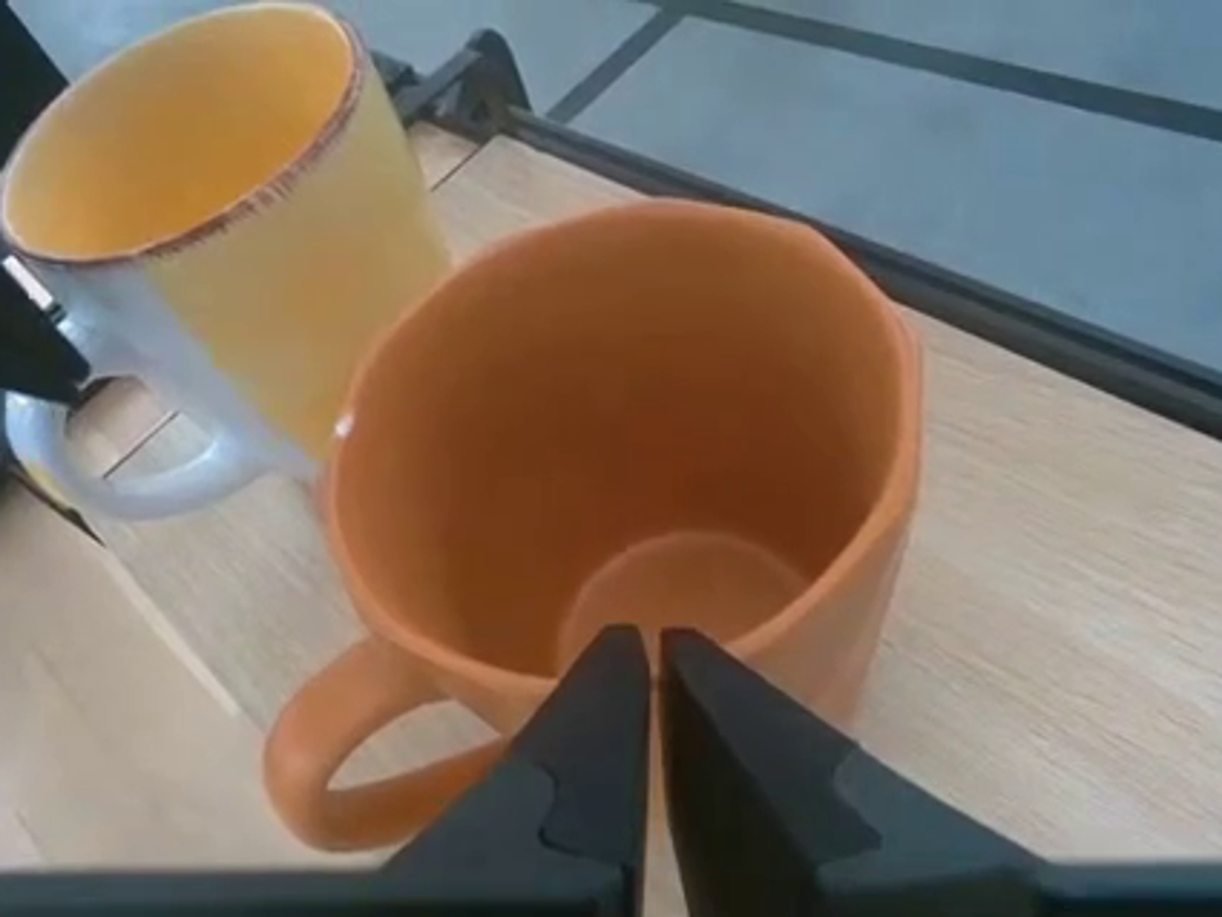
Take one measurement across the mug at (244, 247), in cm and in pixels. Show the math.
True size: about 8.2 cm
Opposite edges: (60, 299), (426, 197)
Size in the image = sqrt((426 - 60)^2 + (299 - 197)^2) = 380 px
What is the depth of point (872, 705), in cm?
20.5
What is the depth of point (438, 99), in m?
0.526
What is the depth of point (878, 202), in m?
1.599
